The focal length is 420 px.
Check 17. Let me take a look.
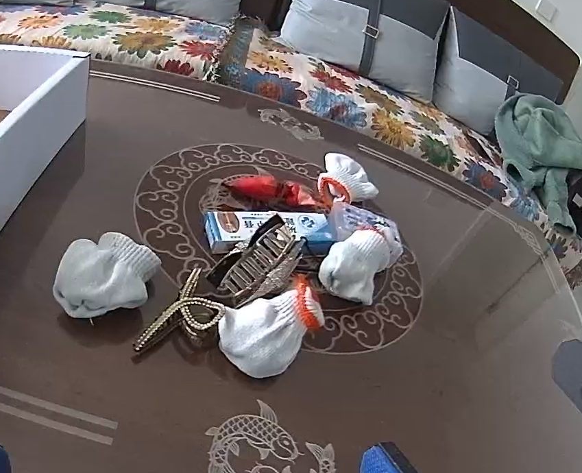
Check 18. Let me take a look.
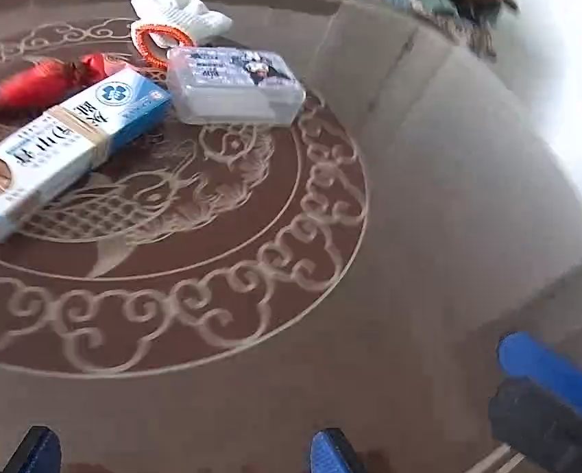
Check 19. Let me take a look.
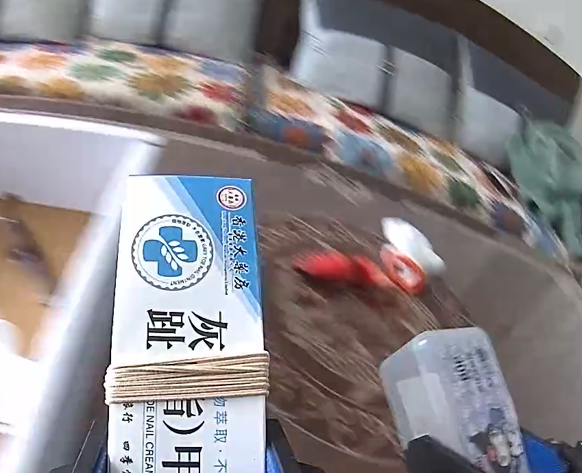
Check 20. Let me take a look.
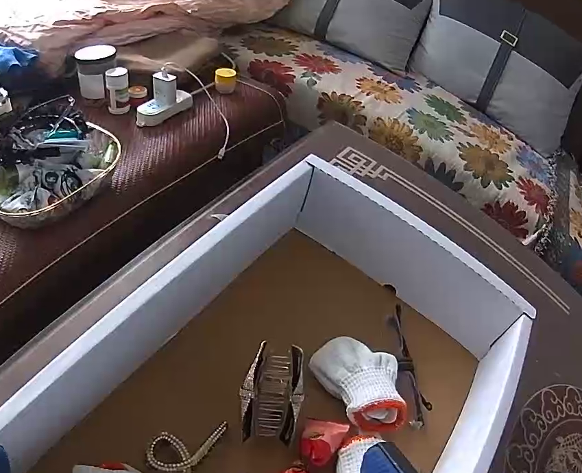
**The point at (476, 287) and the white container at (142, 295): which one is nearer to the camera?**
For the point at (476, 287) versus the white container at (142, 295), closer to the camera is the white container at (142, 295).

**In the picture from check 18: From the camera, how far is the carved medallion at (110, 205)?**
The camera sees the carved medallion at (110, 205) at a depth of 222 mm.

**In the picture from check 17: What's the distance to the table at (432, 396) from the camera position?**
The table at (432, 396) has a depth from the camera of 411 mm.

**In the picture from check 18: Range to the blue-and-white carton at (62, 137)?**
The blue-and-white carton at (62, 137) lies at roughly 206 mm from the camera.

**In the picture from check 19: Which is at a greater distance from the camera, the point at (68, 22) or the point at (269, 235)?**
Between the point at (68, 22) and the point at (269, 235), the more distant from the lens is the point at (68, 22).

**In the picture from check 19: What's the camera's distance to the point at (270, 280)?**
In camera coordinates, the point at (270, 280) has a depth of 409 mm.

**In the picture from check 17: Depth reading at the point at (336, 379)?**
Measured from the camera, the point at (336, 379) is 377 mm away.

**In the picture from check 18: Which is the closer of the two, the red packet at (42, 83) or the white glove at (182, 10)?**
Checking the red packet at (42, 83) against the white glove at (182, 10), the one with less depth is the red packet.

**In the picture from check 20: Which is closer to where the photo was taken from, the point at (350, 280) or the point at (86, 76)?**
Checking the point at (350, 280) against the point at (86, 76), the one with less depth is the point at (350, 280).

